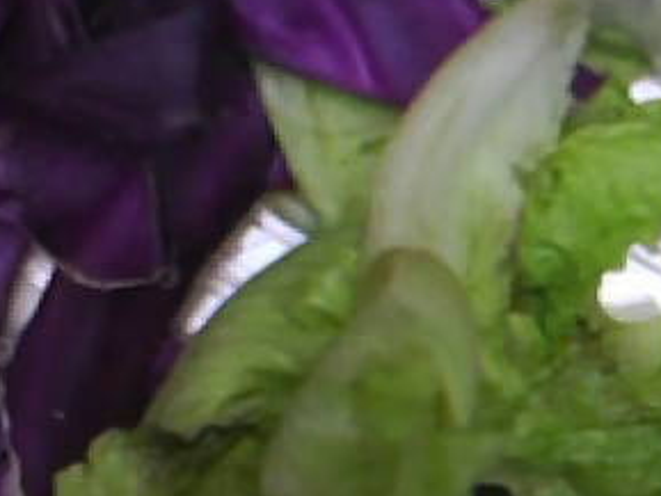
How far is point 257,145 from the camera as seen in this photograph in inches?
5.56

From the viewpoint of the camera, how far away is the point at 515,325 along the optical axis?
134mm

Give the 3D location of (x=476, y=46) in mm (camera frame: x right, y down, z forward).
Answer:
(17, -24, 130)

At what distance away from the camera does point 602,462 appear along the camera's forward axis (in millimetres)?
136

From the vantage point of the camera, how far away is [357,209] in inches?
5.40

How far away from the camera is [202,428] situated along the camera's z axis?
0.443 ft

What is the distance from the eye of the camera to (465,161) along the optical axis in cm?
12.9

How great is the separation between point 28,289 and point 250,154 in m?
0.04

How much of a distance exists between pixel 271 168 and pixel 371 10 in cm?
2.4

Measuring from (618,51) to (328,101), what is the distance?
0.04 meters

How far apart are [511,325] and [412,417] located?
3.4cm

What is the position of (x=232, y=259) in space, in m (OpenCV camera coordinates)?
(-0.013, 0.002, 0.151)

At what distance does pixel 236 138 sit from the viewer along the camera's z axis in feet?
0.46

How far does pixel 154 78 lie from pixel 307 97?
0.065ft

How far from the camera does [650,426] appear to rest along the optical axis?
0.443 ft

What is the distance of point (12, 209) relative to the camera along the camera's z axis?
0.486 ft

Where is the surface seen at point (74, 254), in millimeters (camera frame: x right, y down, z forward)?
(-30, 1, 135)

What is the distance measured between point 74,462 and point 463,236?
59mm
